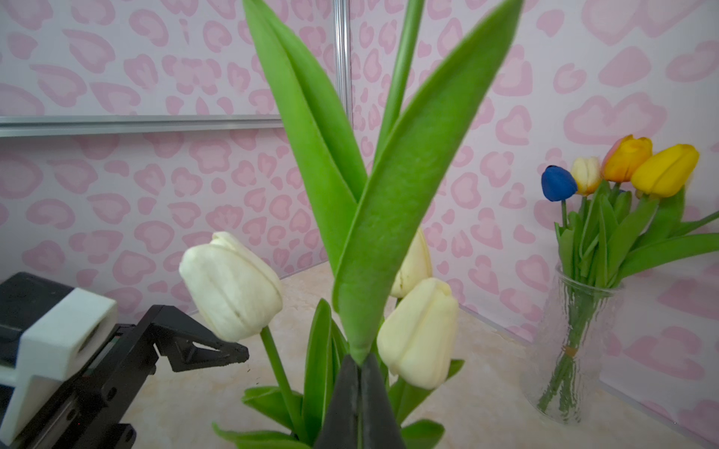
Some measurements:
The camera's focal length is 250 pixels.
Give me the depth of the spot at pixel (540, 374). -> 36.1 cm
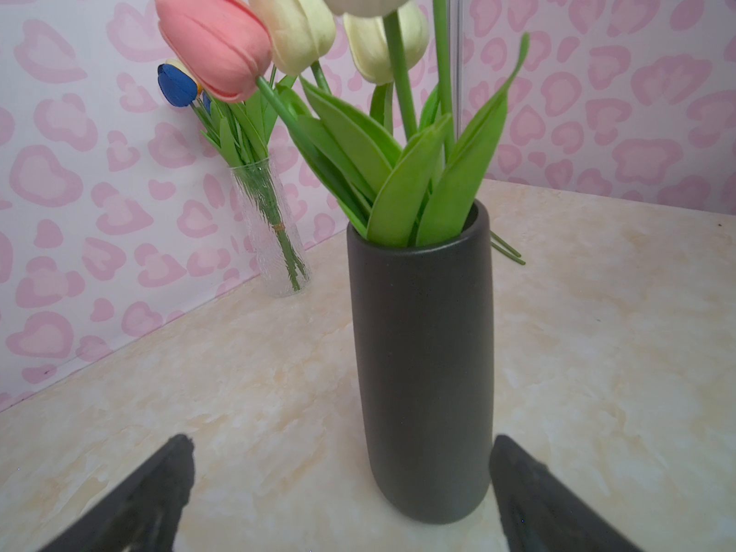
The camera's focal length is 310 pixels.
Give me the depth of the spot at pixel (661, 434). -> 27.2 cm
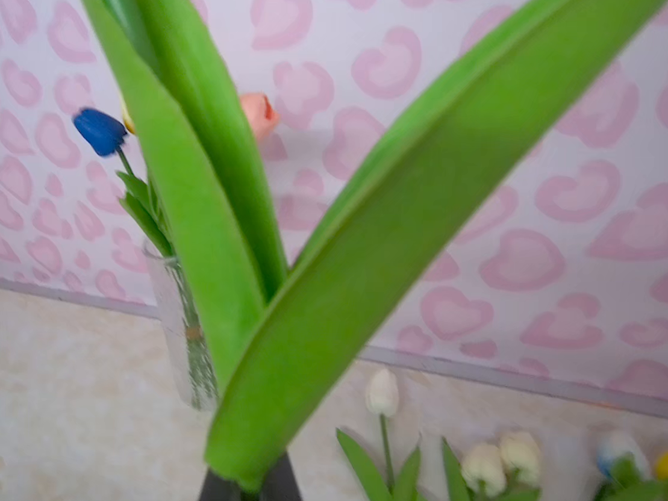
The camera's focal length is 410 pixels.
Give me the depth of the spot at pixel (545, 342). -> 50.2 cm
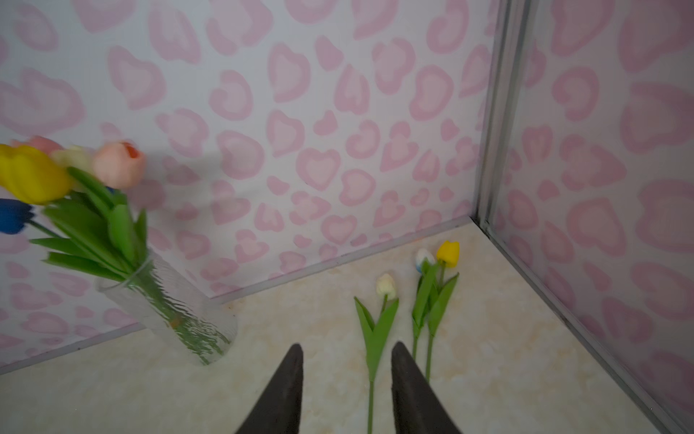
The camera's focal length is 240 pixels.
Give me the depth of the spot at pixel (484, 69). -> 35.8 cm
